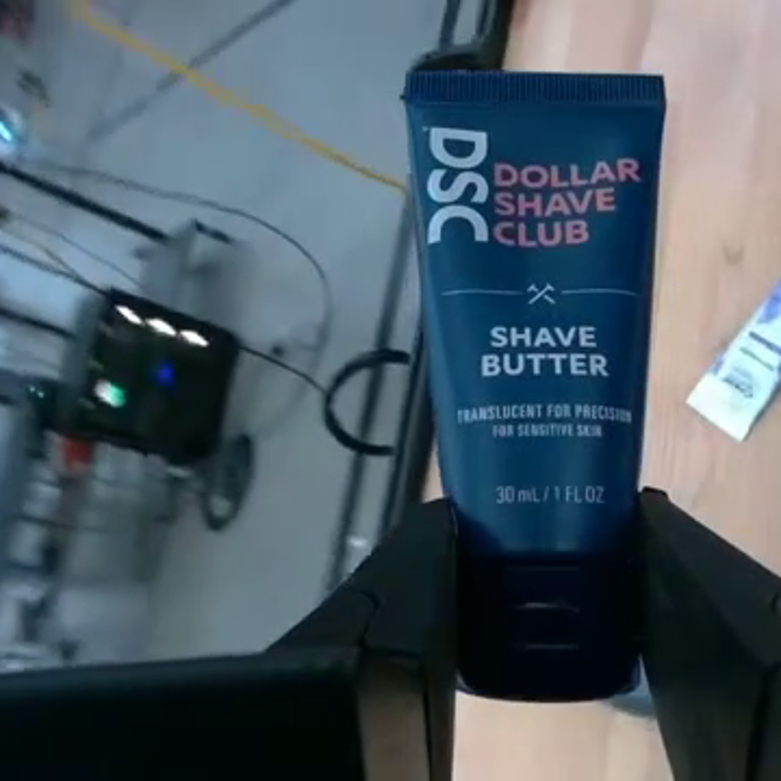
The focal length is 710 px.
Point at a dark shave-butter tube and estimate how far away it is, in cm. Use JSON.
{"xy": [534, 324], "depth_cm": 10.5}
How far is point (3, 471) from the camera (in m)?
2.282
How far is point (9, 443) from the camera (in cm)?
228.7
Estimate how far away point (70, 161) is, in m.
4.417
